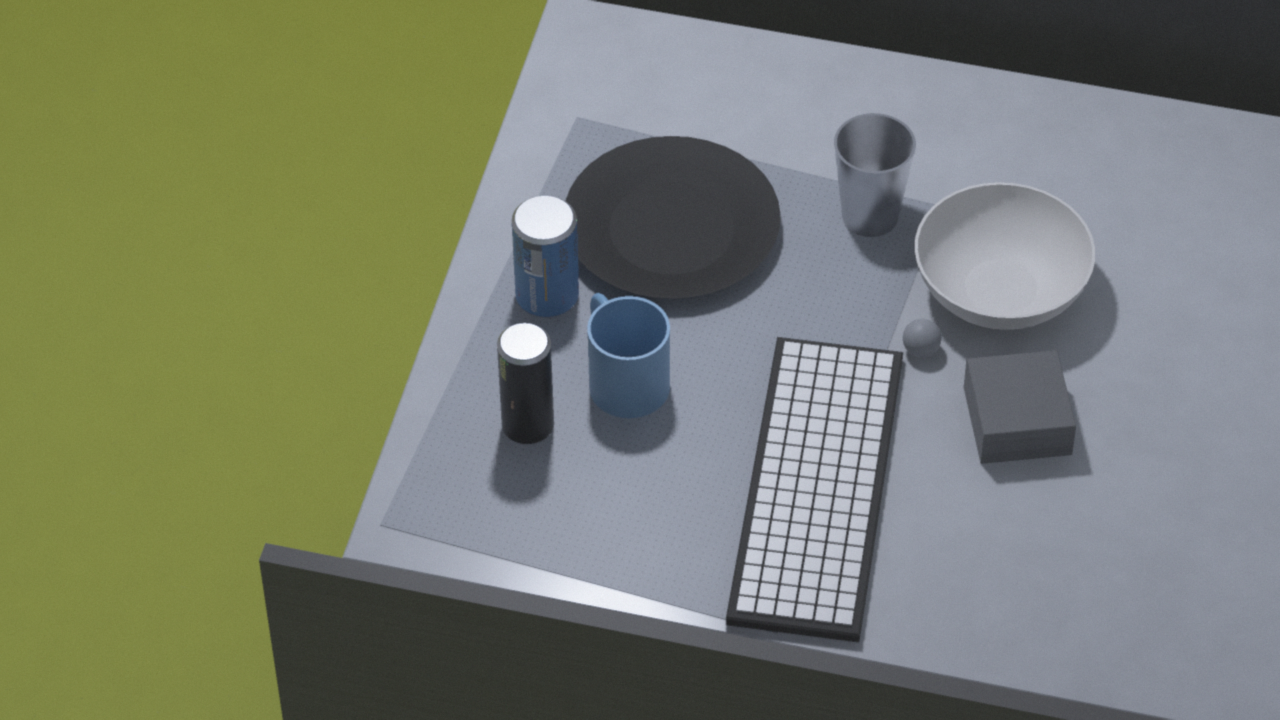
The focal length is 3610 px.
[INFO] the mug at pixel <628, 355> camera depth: 12 ft
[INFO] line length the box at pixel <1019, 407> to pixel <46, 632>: 5 ft
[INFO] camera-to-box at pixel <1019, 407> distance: 12 ft
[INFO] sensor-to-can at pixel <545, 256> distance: 12 ft
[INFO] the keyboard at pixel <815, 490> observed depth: 12 ft
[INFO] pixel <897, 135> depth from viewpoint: 12 ft
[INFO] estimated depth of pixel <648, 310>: 12 ft
